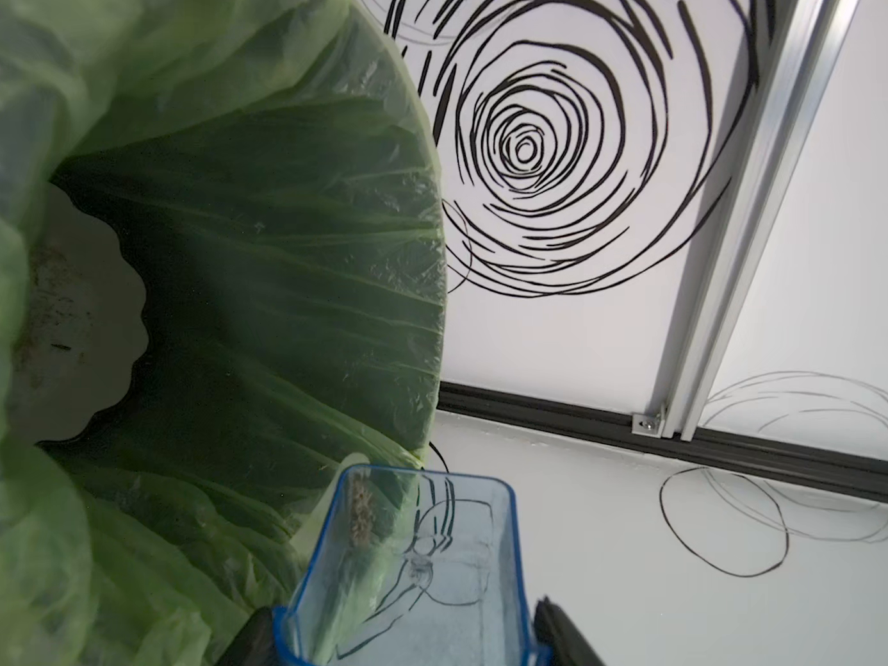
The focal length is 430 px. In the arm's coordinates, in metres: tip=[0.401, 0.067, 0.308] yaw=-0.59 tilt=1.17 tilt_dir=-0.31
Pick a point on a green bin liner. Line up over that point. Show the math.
Green bin liner: at (32, 589)
Going straight down, the gripper lands at: (322, 595)
Error right in the picture: about -0.044 m
Error up in the picture: about 0.023 m
Picture right, in the arm's axes = (cos(yaw), sin(yaw)) = (cos(-0.59), sin(-0.59)) = (0.831, -0.556)
Picture up, in the arm's axes = (-sin(yaw), cos(yaw)) = (0.556, 0.831)
Move = error right * picture right + error up * picture up = -0.044 * (0.831, -0.556) + 0.023 * (0.556, 0.831) = (-0.024, 0.044) m
Goal = tip + move = (0.401, 0.067) + (-0.024, 0.044) = (0.377, 0.111) m
Distance to move = sqrt((-0.024)^2 + 0.044^2) = 0.050 m
Lined up to begin with (within 0.02 m)? 0.050 >= 0.02, so no
